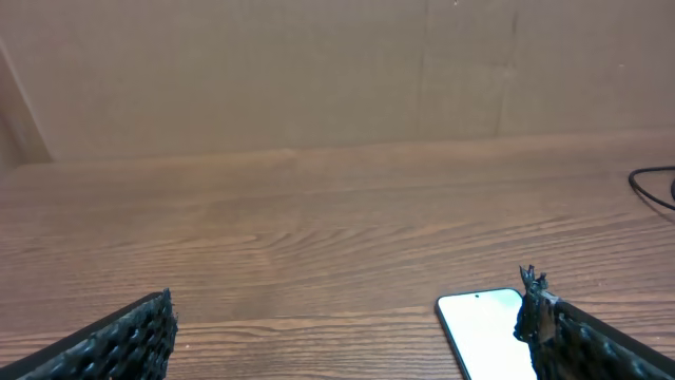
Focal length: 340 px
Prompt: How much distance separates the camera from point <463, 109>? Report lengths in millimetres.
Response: 600mm

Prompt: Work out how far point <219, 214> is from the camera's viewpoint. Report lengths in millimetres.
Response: 442mm

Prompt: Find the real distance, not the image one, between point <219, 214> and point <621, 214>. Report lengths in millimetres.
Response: 489mm

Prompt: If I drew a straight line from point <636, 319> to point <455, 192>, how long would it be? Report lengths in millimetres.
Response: 227mm

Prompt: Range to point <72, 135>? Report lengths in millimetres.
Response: 598mm

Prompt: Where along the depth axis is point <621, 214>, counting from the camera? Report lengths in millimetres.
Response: 400mm

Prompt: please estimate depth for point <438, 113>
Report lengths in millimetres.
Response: 602mm

